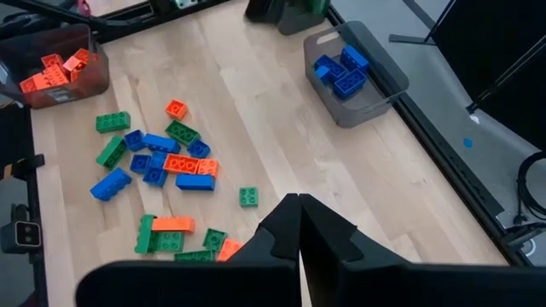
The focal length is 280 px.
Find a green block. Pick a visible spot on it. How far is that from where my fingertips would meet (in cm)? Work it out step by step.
Where the fingertips would meet: pixel (301, 202), depth ≈ 10.9 cm
Green block: pixel (114, 122), depth ≈ 56.5 cm
Forward = object depth − fingertip depth = 56.5 − 10.9 = 45.6 cm
Right of the fingertips ≈ -33.9 cm
Down from the fingertips ≈ -8.7 cm
Distance = √(forward² + right² + down²) = √(45.6² + (-33.9)² + (-8.7)²) = 57.5 cm
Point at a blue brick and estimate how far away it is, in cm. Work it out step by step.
Location: (158, 143)
Edges: (144, 140), (180, 148)
Span in pixels = √((180 − 144)² + (148 − 140)²) = 37 px
Actual span ≈ 7.1 cm
Depth = focal length × actual span ÷ span in pixels = 280 × 7.1 ÷ 37 = 53.7 cm
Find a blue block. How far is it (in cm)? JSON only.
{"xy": [118, 179], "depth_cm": 50.4}
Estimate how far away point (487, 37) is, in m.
1.33
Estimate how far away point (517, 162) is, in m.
1.37
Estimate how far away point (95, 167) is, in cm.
54.7
